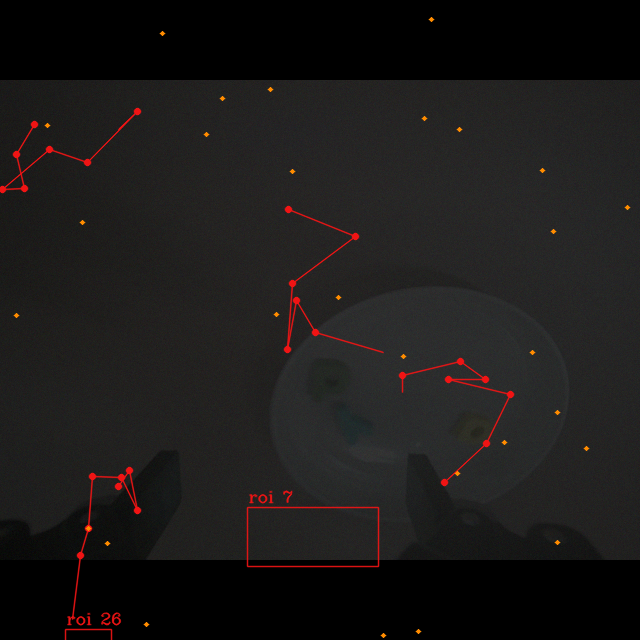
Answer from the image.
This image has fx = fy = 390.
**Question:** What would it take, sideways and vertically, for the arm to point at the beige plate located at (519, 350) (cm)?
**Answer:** right: 14.1 cm / up: 3.0 cm

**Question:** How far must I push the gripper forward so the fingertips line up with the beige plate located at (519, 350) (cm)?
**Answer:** 9.2 cm

